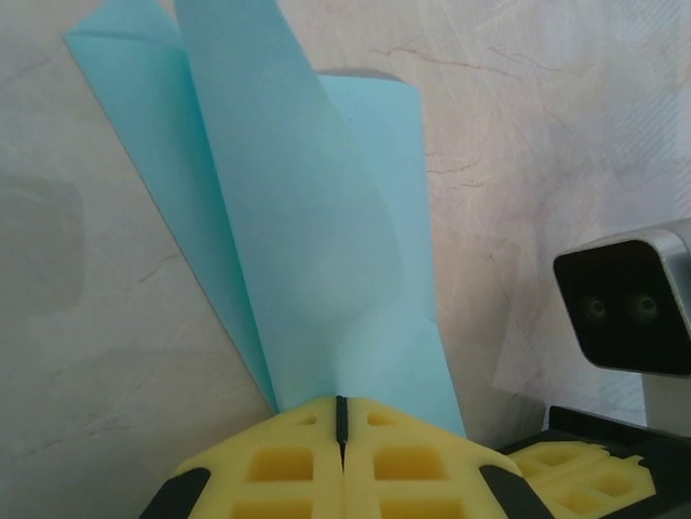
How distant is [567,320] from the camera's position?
178 millimetres

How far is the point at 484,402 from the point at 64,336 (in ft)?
0.398

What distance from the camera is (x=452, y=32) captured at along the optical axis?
0.124 m

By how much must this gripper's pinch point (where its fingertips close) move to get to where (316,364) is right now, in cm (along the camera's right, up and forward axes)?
(-0.6, 1.2, 0.1)

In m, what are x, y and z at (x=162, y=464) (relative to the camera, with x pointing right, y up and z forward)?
(-0.031, -0.036, 0.074)

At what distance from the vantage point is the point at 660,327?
0.399 ft

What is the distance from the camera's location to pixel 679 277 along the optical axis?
0.115 m

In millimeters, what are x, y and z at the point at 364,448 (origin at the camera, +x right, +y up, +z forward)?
(4, -30, 68)

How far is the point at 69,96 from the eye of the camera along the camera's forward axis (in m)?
0.064

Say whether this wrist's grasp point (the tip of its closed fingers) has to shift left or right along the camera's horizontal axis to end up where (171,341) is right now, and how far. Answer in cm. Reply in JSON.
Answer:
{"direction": "left", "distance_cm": 3.0}

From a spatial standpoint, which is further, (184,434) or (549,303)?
(549,303)

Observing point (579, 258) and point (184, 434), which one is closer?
point (184, 434)

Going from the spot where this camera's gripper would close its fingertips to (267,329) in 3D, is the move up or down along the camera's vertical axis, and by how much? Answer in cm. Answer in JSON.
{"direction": "up", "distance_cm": 2.1}

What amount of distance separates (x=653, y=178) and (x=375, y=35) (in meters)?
0.234

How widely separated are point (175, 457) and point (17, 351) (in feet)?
0.103

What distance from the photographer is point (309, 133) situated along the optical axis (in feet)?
0.295

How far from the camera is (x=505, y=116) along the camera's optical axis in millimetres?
144

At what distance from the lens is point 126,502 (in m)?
0.070

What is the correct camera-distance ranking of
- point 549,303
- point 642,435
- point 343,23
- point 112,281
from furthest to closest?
1. point 549,303
2. point 642,435
3. point 343,23
4. point 112,281

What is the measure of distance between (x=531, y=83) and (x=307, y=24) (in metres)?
0.101

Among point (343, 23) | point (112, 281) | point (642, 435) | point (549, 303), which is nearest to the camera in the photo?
point (112, 281)

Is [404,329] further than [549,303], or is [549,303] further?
[549,303]

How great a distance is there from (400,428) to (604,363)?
10.6 cm

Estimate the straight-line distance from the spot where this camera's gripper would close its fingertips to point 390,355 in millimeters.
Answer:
23

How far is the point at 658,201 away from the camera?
0.260 metres

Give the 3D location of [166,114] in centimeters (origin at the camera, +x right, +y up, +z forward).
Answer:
(-3.0, 2.5, 7.3)

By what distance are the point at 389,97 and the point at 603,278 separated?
90 mm
